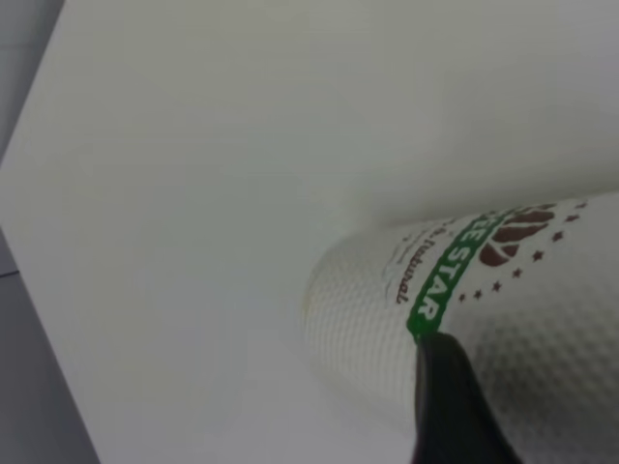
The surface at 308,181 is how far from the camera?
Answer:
approx. 270 millimetres
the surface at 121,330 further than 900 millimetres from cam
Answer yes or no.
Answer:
no
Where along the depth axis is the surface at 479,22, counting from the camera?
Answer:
approx. 198 millimetres
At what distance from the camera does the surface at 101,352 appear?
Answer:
approx. 468 millimetres
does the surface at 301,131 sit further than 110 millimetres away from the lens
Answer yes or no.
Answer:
yes
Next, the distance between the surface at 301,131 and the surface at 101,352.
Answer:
approx. 294 millimetres
